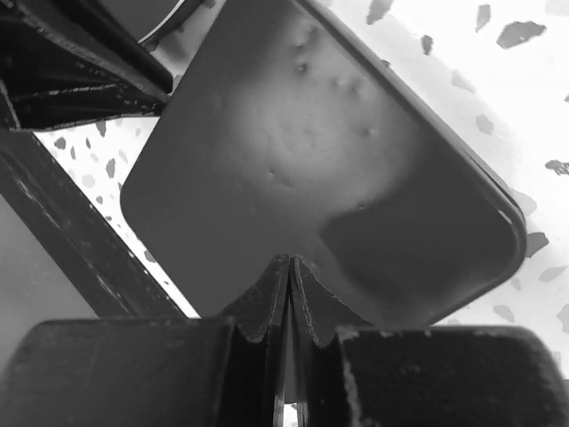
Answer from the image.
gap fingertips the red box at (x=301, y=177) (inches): 1.8
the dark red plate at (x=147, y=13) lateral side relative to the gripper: left
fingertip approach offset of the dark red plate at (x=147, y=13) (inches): 8.1
